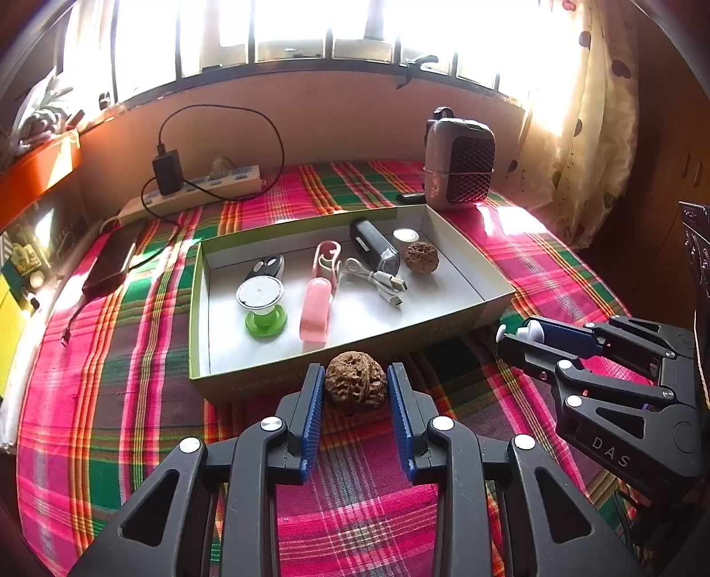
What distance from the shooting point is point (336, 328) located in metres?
0.204

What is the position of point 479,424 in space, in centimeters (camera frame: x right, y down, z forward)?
(8.2, 8.1, 15.4)

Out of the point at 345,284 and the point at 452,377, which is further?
the point at 345,284

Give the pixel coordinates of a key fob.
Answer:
(269, 266)

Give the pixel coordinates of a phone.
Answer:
(113,262)

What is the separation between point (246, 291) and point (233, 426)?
92 millimetres

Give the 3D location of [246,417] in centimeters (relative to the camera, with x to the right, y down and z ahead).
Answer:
(-6.8, 7.2, 15.1)

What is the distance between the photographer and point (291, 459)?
0.219 feet

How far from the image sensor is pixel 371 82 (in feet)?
1.300

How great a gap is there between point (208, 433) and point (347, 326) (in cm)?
12.7

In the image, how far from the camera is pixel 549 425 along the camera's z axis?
0.485ft

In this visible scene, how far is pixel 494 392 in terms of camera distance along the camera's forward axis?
170 millimetres

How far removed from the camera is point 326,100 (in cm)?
40.3

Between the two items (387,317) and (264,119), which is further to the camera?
(264,119)

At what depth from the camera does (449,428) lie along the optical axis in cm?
7.3

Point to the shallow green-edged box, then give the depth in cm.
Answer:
[231,377], 13.7 cm

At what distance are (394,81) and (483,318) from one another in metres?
0.485

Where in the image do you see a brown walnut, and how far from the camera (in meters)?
[355,383], 0.106 meters

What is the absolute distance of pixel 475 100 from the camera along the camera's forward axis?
461 mm

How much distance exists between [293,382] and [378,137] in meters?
0.510

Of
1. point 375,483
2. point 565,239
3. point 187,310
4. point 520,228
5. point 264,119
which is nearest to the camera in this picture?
point 375,483
